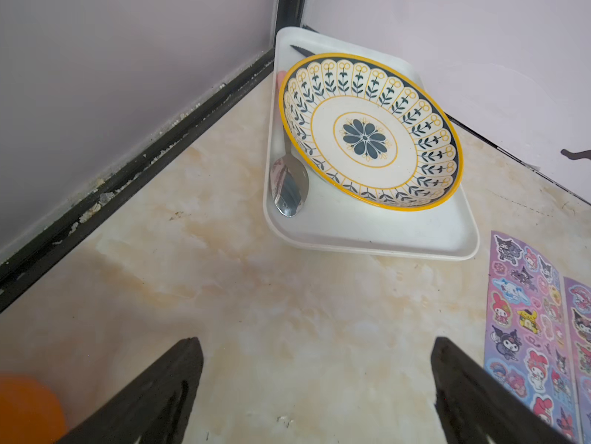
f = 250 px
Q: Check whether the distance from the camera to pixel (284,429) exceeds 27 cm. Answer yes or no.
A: No.
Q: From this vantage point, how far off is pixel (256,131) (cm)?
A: 24.6 cm from the camera.
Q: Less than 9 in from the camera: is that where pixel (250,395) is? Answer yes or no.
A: Yes.
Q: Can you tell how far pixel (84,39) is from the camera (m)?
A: Approximately 0.185 m.
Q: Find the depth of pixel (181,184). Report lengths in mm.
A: Close to 207 mm.
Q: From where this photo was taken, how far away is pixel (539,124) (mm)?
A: It's roughly 335 mm from the lens.
